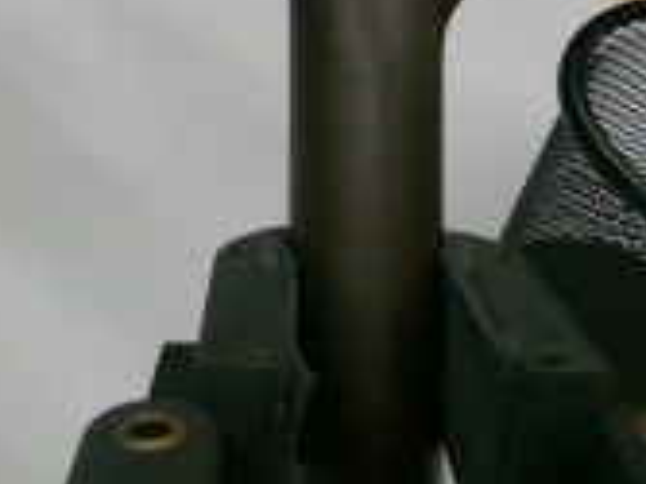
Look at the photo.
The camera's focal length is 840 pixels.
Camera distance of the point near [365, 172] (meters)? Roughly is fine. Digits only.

0.08

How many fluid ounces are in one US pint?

There are 16 US fluid ounces in one US pint.

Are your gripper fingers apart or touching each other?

They are apart, with a dark cylindrical object between them.

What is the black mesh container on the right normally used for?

Holding pens and small items

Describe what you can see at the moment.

A dark brown cylindrical object stands between two dark gripper fingers, with a black mesh container to the right and a plain pale surface behind.

